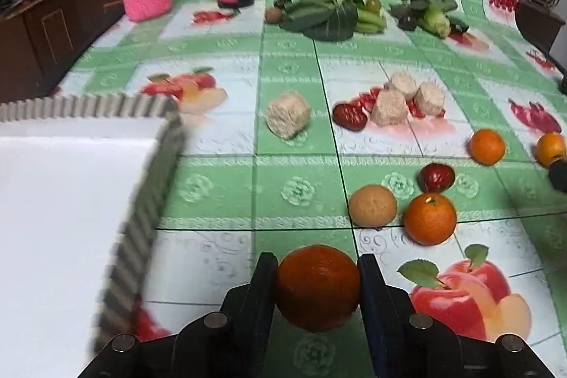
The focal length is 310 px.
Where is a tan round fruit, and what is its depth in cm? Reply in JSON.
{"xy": [374, 207], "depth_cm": 17.1}
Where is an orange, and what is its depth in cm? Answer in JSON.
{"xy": [318, 277], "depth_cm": 10.4}
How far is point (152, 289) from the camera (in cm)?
14.4
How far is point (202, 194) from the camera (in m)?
0.19
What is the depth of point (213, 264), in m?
0.16
